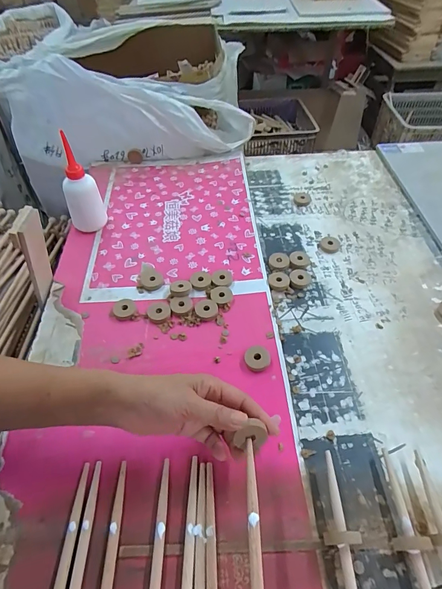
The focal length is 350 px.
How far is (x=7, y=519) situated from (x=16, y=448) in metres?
0.072

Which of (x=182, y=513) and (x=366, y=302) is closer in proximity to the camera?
(x=182, y=513)

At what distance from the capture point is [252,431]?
13.50 inches

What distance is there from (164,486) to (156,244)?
394 mm

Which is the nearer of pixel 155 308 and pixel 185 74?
pixel 155 308

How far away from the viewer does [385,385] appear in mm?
460

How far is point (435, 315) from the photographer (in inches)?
20.86

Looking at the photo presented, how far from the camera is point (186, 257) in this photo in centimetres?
61.1

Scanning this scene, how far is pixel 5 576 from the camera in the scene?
0.335 m

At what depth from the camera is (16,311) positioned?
72.9 centimetres

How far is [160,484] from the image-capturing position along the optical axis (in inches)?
15.10

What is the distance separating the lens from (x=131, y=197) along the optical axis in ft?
2.368

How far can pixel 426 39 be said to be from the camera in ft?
5.455

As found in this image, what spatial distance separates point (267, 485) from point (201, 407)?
0.126m

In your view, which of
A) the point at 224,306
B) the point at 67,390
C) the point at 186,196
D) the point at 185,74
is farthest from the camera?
the point at 185,74

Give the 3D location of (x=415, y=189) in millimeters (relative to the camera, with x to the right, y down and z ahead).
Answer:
(391, -210, 697)

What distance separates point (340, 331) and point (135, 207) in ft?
1.504

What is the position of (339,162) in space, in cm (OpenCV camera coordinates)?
(26.9, -30.1, 79.2)

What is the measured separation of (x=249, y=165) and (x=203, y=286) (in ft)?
1.209

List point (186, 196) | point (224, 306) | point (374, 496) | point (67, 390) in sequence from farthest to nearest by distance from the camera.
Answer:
point (186, 196) > point (224, 306) > point (374, 496) > point (67, 390)

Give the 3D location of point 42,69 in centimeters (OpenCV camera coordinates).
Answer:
(-34.2, -43.2, 66.6)

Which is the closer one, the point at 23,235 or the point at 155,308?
the point at 23,235

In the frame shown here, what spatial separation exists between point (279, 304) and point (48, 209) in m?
0.734
